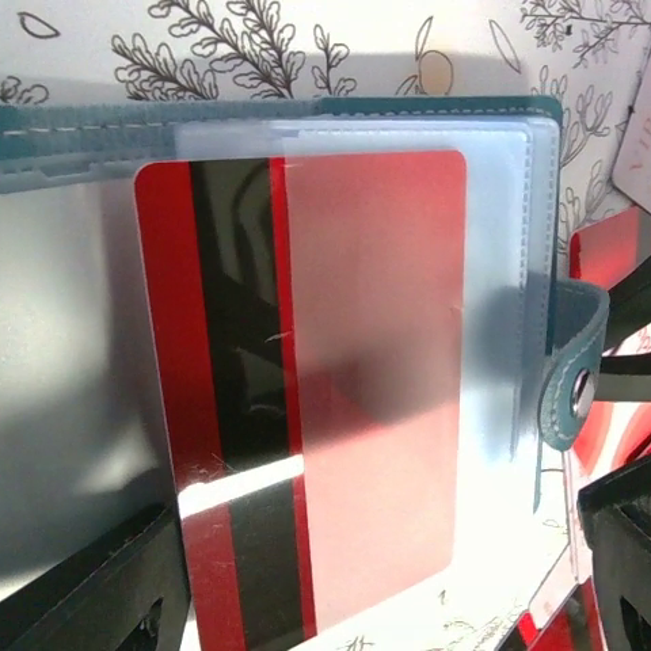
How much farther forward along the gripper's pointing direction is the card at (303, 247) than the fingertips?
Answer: 0.011 m
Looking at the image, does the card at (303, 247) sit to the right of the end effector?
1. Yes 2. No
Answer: 2
